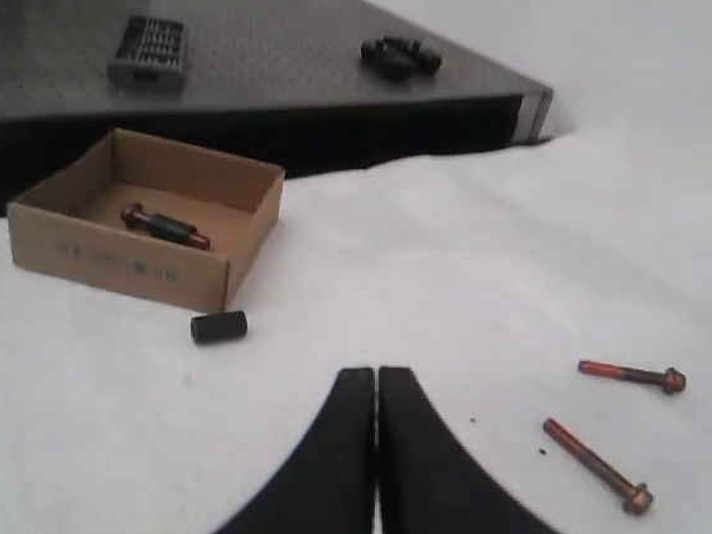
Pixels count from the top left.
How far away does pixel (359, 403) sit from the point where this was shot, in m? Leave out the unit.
0.100
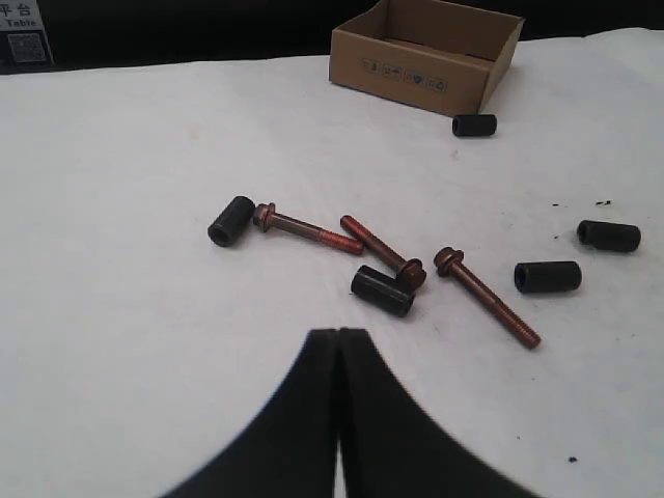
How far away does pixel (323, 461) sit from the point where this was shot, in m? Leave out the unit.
0.068
